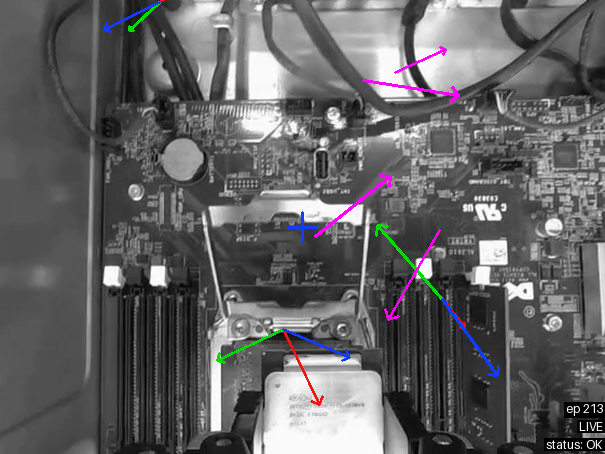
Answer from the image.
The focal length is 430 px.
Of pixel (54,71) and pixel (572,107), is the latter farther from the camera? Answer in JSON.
{"value": true}
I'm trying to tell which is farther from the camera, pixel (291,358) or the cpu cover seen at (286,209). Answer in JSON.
{"value": "cpu cover seen at (286,209)"}
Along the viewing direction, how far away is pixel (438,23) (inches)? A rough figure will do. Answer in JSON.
{"value_in": 9}
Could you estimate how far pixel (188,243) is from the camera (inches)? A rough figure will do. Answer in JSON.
{"value_in": 8}
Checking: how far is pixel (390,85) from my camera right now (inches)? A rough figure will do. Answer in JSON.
{"value_in": 9}
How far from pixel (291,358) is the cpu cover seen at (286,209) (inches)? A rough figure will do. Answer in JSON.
{"value_in": 3}
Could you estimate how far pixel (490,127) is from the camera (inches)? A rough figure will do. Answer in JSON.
{"value_in": 8}
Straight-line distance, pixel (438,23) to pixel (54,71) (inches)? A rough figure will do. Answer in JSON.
{"value_in": 7}
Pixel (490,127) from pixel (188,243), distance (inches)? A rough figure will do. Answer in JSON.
{"value_in": 6}
